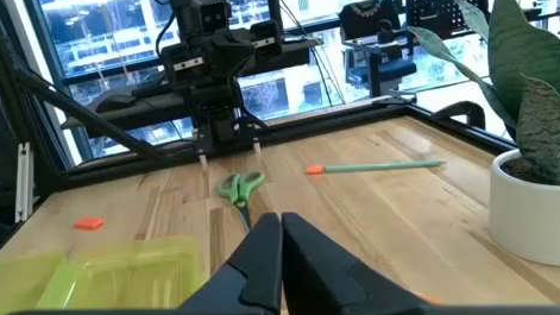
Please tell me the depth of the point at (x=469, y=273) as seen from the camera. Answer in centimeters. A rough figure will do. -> roughly 36 cm
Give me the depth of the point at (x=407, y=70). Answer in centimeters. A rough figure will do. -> roughly 224 cm
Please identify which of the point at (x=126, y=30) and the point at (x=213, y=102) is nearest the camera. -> the point at (x=213, y=102)
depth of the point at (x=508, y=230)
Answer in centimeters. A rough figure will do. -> roughly 37 cm
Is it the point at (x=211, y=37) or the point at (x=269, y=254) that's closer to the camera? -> the point at (x=269, y=254)
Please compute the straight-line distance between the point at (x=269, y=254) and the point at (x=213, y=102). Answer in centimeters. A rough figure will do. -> roughly 65 cm
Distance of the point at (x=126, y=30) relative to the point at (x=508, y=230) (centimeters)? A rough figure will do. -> roughly 264 cm
